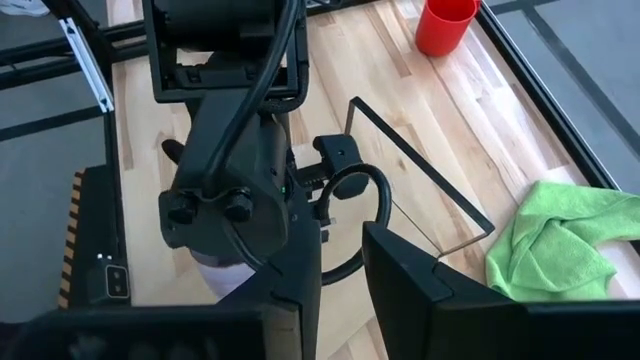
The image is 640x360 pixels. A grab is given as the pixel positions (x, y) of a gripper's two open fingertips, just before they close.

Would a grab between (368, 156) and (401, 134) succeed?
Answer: Yes

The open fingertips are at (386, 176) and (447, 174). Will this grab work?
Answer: Yes

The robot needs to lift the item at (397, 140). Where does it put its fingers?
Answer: [[386, 176], [421, 152]]

